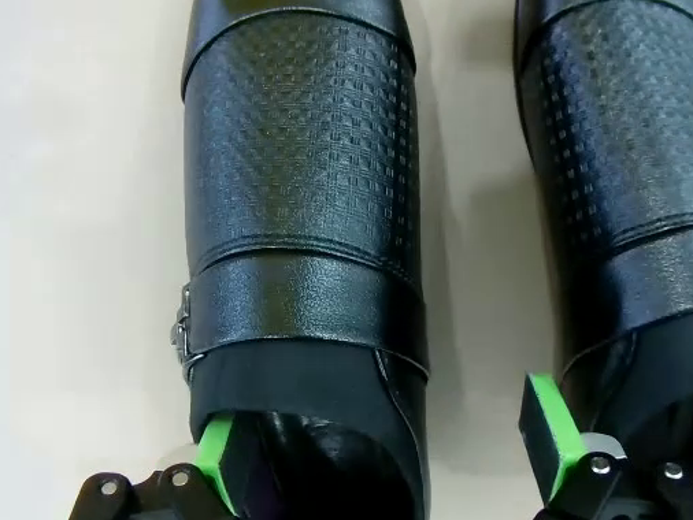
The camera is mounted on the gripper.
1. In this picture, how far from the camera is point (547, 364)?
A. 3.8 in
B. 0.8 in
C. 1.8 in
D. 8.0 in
D. 8.0 in
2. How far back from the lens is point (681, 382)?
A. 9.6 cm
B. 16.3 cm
A. 9.6 cm
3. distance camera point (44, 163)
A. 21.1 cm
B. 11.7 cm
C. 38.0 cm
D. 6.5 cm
A. 21.1 cm
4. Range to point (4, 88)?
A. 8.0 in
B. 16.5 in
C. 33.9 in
A. 8.0 in
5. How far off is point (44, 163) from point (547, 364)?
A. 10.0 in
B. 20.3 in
A. 10.0 in
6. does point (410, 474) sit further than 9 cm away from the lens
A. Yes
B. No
A. Yes
